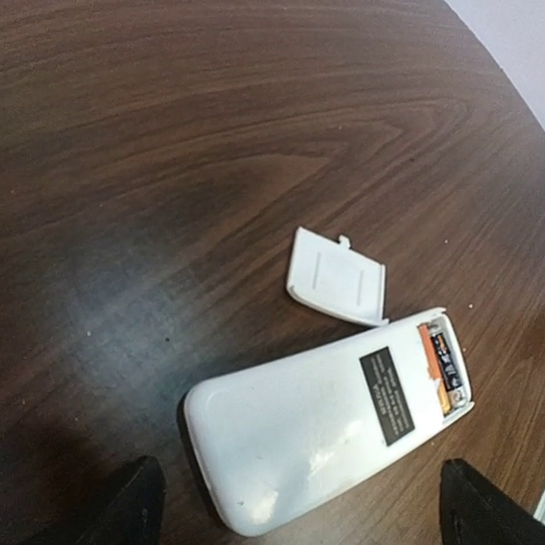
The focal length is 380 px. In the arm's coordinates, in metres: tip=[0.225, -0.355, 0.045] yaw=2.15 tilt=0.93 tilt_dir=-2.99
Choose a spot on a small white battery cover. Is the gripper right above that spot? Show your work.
Small white battery cover: pixel (334, 281)
Going straight down, the gripper lands at: (269, 474)
Offset right in the image ≈ 0.034 m
Offset up in the image ≈ 0.078 m
Image right, in the arm's axes = (cos(yaw), sin(yaw)) = (cos(2.15), sin(2.15)) = (-0.547, 0.837)
Image up, in the arm's axes = (-sin(yaw), cos(yaw)) = (-0.837, -0.547)
Move = offset right × image right + offset up × image up = 0.034 × (-0.547, 0.837) + 0.078 × (-0.837, -0.547) = (-0.084, -0.014) m
Goal = tip + move = (0.225, -0.355) + (-0.084, -0.014) = (0.141, -0.369) m
Length of the move = √((-0.084)² + (-0.014)²) = 0.085 m
Lined up (within 0.02 m)? 0.085 ≥ 0.02, so no
